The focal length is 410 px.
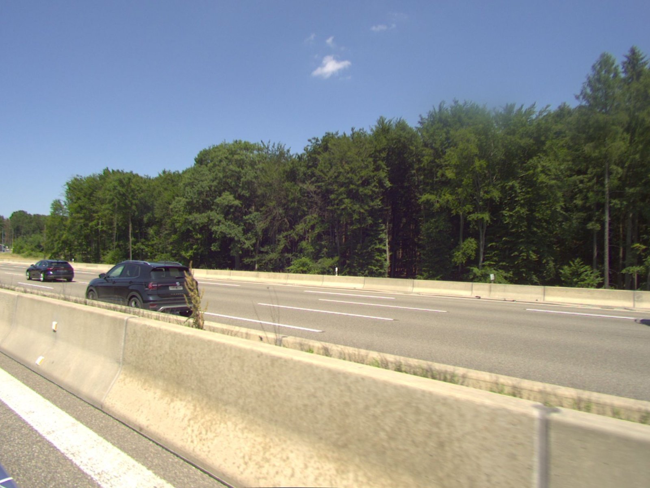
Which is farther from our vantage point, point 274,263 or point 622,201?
point 274,263

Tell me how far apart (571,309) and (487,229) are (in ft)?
118

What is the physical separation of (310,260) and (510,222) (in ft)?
87.3

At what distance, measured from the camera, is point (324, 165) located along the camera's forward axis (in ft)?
192

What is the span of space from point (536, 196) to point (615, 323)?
125 ft

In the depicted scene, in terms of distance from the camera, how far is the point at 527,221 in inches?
1934

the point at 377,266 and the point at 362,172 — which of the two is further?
the point at 377,266

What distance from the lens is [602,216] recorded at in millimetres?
49565

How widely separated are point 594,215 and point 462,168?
21713 mm

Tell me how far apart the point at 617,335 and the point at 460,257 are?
38704mm

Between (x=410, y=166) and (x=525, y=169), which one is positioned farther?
(x=410, y=166)

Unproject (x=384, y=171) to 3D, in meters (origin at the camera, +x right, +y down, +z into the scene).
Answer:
(8.08, -9.76, 57.08)

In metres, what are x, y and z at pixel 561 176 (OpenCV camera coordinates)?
(26.26, -7.28, 47.45)

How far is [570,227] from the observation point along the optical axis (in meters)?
48.4

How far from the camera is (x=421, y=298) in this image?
21854 millimetres

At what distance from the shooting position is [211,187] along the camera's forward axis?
6296cm

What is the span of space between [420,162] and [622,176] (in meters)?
23.5

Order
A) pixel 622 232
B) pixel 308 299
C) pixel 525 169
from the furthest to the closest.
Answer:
1. pixel 622 232
2. pixel 525 169
3. pixel 308 299

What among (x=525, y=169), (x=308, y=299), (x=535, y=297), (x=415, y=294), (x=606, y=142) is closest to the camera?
(x=308, y=299)

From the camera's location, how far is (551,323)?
12.8m

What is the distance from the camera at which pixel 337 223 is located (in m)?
60.1

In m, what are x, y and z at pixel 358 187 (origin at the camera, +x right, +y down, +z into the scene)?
(4.51, -7.55, 56.57)

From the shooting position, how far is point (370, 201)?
60.5 meters
